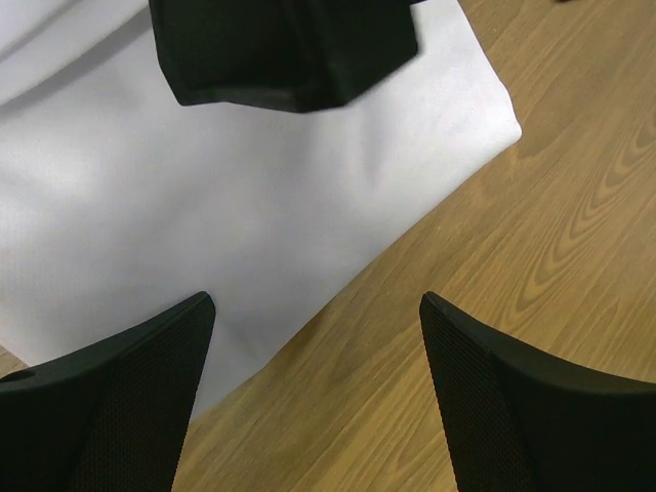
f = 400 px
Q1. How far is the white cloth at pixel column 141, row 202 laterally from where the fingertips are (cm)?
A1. Left by 5.8 centimeters.

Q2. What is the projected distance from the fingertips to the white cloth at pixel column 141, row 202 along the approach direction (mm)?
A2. Approximately 19 millimeters.

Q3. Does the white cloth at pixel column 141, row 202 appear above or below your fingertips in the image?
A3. Above.

